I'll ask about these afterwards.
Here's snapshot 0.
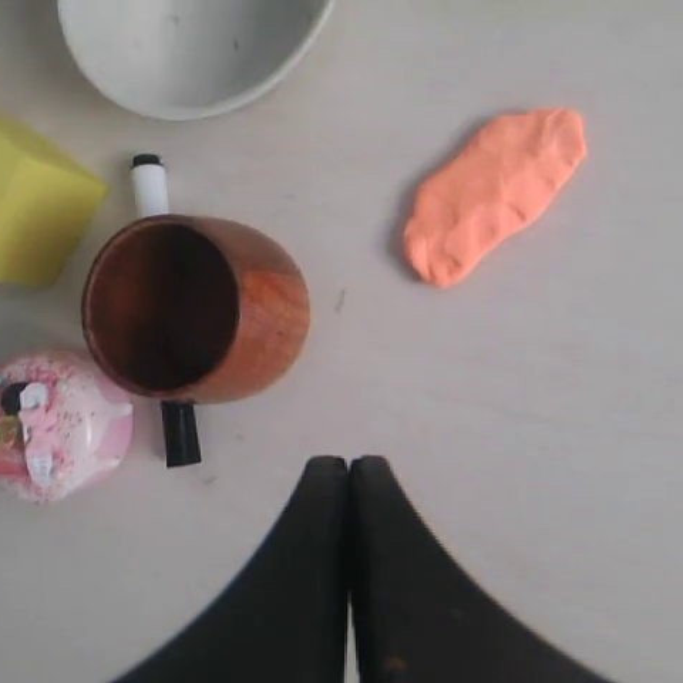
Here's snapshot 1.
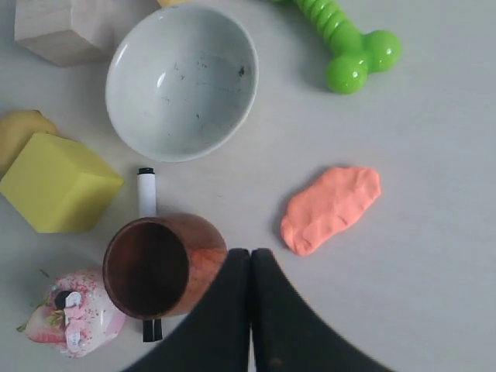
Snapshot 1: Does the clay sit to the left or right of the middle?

right

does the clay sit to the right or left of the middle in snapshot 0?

right

